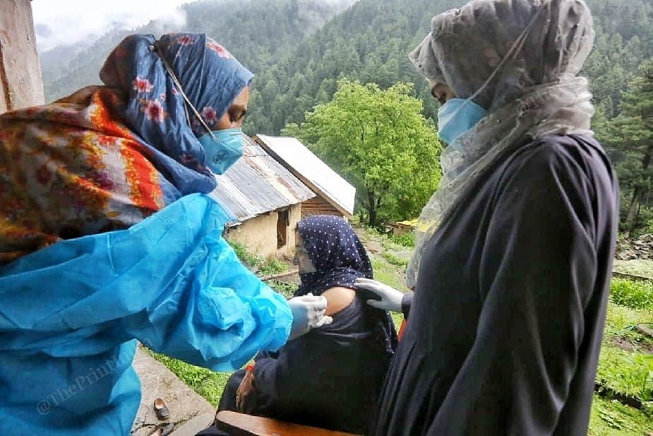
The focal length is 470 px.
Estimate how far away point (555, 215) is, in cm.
67.4
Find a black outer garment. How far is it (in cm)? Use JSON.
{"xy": [322, 374], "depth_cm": 127.4}
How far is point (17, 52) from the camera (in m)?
1.317
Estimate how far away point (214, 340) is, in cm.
82.5
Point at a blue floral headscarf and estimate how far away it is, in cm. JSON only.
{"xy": [167, 101], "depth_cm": 88.0}
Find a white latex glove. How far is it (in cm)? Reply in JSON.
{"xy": [382, 292], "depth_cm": 128.5}
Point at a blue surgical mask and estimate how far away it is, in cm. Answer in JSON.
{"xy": [457, 118], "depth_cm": 88.0}
